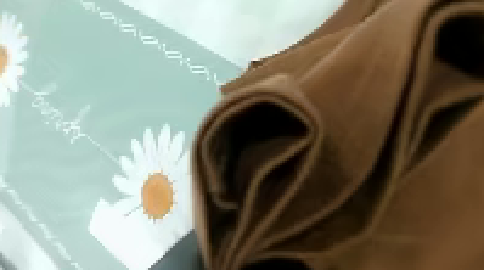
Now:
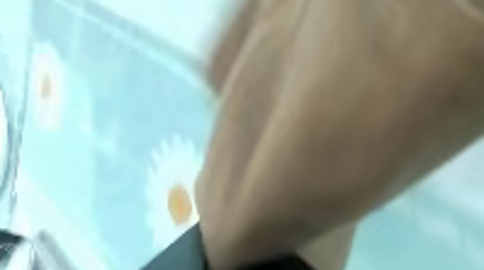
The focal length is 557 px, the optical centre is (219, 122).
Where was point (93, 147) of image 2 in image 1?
[54, 128]
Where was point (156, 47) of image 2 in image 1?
[151, 27]
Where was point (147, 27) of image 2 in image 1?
[142, 6]
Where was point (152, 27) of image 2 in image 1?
[148, 6]
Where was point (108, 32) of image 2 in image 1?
[91, 8]
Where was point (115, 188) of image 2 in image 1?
[76, 173]
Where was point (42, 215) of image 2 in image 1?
out of view
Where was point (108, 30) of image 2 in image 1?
[91, 5]
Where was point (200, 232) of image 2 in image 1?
on the gripper
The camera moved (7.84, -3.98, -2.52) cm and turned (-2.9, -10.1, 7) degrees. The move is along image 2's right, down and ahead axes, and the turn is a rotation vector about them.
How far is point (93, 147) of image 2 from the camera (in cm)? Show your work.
Match in image 1: (54, 128)
Lens distortion: small
Corrected for the turn = (54, 128) rotated by (2.9, 10.1, -7) degrees = (156, 114)
Parallax in x = 156 − 93 = 63 px
Pixels from centre = 156 − 219 = -63 px
Depth = (focal length × move right − pixels from centre × move ahead) ÷ parallax = (557 × 7.84 − (-63) × (-2.52)) ÷ 63 = (4366.88 − 158.76) ÷ 63 = 4208.12 ÷ 63 = 66.8 cm
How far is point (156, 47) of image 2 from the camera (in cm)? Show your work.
Match in image 1: (151, 27)
Lens distortion: small
Corrected for the turn = (151, 27) rotated by (2.9, 10.1, -7) degrees = (236, 2)
Parallax in x = 236 − 156 = 80 px
Pixels from centre = 236 − 219 = 17 px
Depth = (focal length × move right − pixels from centre × move ahead) ÷ parallax = (557 × 7.84 − 17 × (-2.52)) ÷ 80 = (4366.88 − (-42.84)) ÷ 80 = 4409.72 ÷ 80 = 55.1 cm
